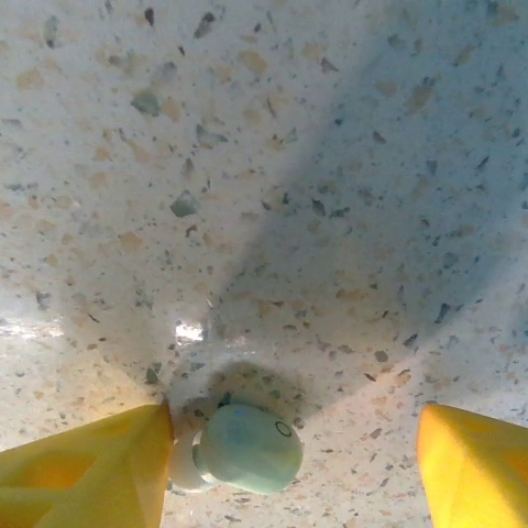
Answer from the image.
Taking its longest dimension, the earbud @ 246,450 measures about 2.8cm.
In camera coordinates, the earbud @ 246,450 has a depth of 8.2cm.
